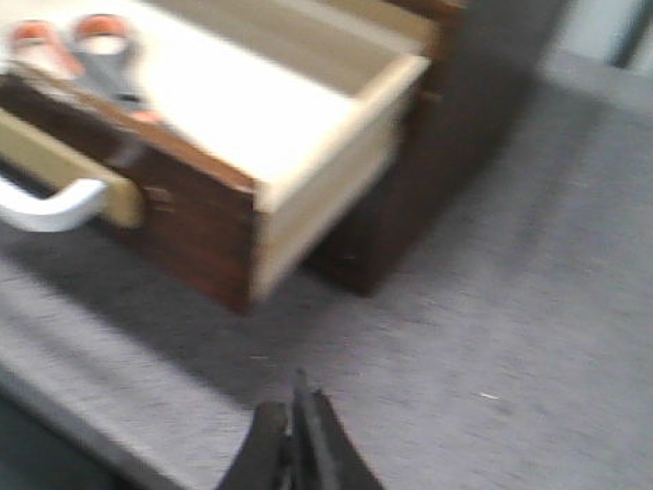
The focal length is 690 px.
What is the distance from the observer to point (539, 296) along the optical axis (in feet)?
1.628

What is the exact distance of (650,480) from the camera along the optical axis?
40.4 cm

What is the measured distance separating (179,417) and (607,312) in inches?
11.89

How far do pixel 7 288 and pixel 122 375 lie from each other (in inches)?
4.12

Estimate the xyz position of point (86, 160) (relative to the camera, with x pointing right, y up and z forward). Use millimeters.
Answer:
(-105, 37, 299)

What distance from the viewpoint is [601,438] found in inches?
16.50

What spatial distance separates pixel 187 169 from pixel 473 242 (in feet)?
1.019

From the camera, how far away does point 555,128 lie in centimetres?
65.8

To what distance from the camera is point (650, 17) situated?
2.380 ft

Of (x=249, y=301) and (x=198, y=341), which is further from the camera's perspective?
(x=198, y=341)

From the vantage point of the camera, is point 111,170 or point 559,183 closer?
point 111,170

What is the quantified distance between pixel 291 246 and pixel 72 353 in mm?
178

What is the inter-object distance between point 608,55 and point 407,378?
507 millimetres

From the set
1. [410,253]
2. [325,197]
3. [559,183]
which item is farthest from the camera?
[559,183]

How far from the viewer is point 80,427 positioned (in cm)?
40.0

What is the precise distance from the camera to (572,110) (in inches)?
26.93

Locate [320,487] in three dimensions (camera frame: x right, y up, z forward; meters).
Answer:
(-0.001, -0.030, 0.084)

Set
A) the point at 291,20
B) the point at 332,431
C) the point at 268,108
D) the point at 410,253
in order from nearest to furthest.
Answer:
the point at 332,431
the point at 268,108
the point at 291,20
the point at 410,253

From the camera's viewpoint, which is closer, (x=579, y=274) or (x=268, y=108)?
(x=268, y=108)

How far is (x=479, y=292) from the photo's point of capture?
0.491 meters

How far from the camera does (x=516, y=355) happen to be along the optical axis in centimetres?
45.5

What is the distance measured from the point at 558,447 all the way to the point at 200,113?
284mm

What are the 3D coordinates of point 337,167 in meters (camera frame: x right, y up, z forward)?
(0.005, 0.036, 0.324)
